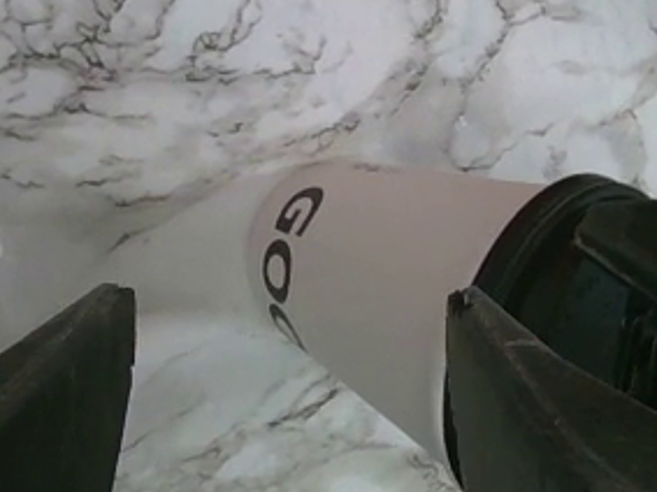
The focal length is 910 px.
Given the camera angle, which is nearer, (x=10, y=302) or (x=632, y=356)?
(x=632, y=356)

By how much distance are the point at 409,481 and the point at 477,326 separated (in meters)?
0.27

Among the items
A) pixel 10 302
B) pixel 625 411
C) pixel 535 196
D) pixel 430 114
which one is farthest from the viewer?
pixel 430 114

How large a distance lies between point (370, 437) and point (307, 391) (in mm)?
41

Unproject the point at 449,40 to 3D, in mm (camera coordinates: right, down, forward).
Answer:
(45, -76, 334)

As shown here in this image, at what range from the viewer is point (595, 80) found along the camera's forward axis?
0.39 meters

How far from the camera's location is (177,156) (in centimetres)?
28.1

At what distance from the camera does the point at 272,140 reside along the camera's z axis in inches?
11.81

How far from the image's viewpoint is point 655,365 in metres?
0.24

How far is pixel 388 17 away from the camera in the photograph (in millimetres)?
315

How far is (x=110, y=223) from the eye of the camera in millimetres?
274

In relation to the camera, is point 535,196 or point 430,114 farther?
point 430,114

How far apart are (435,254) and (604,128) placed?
198 millimetres

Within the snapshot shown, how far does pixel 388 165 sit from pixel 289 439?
0.11 meters

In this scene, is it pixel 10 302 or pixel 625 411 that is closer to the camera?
pixel 625 411

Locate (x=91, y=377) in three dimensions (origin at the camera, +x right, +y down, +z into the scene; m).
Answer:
(-0.032, 0.017, 0.122)

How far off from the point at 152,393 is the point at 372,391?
0.274 ft

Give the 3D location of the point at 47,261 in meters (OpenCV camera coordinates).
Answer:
(-0.082, 0.004, 0.265)

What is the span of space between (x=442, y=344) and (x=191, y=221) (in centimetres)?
10.5

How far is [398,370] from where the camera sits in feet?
0.77

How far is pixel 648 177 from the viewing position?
16.76 inches

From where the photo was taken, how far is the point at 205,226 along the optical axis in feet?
0.96

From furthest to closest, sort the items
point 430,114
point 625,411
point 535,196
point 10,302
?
point 430,114 → point 10,302 → point 535,196 → point 625,411
